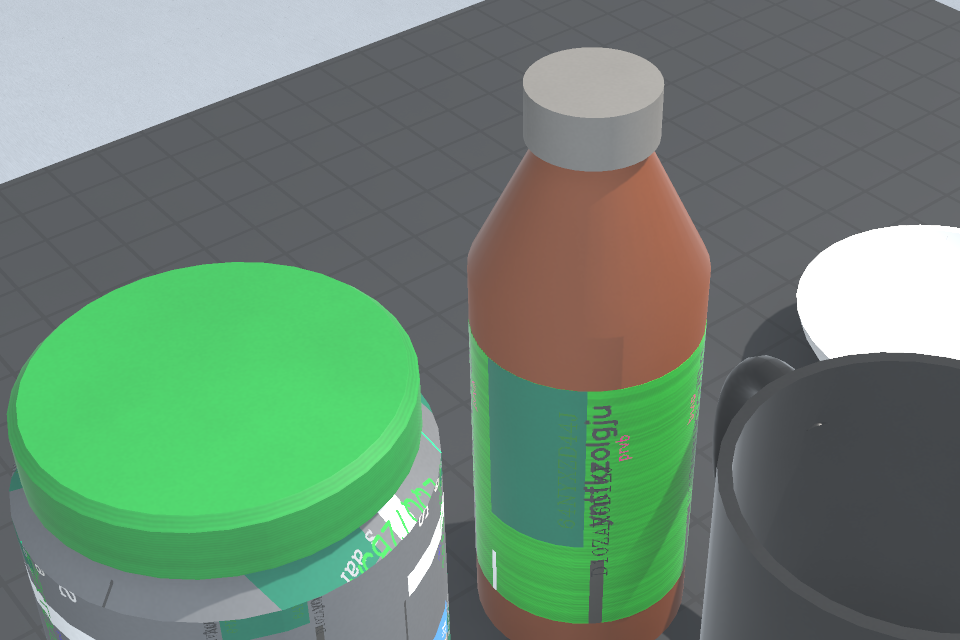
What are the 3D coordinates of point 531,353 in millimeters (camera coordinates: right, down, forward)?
(11, 7, 350)

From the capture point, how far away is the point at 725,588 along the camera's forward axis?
1.043ft

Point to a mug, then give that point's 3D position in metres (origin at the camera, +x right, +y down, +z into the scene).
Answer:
(836, 501), at (0.084, 0.043, 0.371)

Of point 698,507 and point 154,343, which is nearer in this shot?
point 154,343

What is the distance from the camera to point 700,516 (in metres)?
0.450

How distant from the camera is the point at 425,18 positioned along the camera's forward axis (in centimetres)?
244.7

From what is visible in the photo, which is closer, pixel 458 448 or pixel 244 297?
pixel 244 297

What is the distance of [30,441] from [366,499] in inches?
2.30

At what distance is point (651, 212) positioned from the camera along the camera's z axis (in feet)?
1.122

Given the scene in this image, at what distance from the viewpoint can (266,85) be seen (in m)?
0.648

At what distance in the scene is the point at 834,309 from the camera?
0.504m

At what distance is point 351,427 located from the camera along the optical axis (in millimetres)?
271

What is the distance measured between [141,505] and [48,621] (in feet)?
0.148

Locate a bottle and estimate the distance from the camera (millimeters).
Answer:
(586, 362), 347 millimeters

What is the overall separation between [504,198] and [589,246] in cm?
2.6

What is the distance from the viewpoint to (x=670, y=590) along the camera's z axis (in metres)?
0.409

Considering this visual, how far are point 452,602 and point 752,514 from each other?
0.340 ft

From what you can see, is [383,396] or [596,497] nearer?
[383,396]

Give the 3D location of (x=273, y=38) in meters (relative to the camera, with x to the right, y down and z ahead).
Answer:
(-0.314, -0.429, 2.407)
